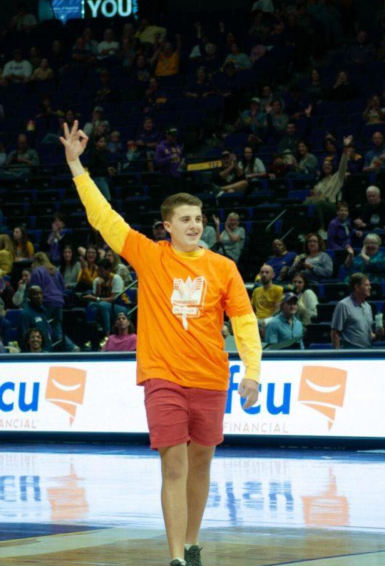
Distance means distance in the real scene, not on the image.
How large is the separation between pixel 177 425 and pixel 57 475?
20.4ft

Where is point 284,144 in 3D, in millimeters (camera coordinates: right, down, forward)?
(1595, -2394, 22771)

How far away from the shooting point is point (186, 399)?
6.63 metres

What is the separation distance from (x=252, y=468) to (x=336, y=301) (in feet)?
20.6

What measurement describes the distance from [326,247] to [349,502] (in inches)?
396

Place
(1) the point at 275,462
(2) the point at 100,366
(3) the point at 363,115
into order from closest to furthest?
(1) the point at 275,462
(2) the point at 100,366
(3) the point at 363,115

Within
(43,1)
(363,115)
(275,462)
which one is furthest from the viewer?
(43,1)

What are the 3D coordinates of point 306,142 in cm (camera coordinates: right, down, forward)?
(198, -245, 2292)

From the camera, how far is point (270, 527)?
28.2 ft

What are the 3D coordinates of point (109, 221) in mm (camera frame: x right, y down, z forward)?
(-437, -324, 6953)

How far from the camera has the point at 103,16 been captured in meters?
32.1

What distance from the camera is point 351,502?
9.88 m

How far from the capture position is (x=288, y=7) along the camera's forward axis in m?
27.2

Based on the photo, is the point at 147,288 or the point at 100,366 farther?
the point at 100,366

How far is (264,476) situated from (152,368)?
223 inches

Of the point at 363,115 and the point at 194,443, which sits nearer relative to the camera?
the point at 194,443

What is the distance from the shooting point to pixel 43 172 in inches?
1007

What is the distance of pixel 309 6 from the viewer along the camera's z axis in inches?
1047

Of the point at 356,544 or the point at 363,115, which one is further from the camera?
the point at 363,115

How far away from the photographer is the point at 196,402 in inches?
262

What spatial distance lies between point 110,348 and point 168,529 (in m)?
10.8

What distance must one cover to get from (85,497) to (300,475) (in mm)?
2440

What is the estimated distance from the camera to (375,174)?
811 inches
